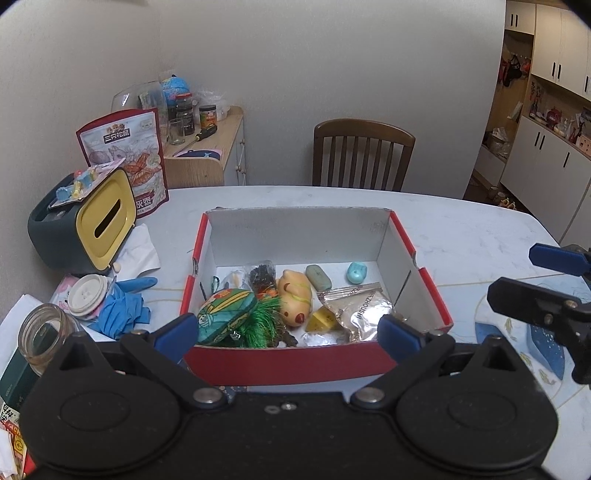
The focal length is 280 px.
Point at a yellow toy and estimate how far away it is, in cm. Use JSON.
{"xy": [296, 301], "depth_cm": 34.5}
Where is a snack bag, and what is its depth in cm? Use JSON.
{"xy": [129, 151], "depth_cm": 44.8}
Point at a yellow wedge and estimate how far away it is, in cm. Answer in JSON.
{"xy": [320, 320], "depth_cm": 33.5}
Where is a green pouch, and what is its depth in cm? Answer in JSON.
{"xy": [225, 312], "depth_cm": 27.6}
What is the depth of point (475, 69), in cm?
89.6
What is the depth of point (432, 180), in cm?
134.5
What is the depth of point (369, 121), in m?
1.035
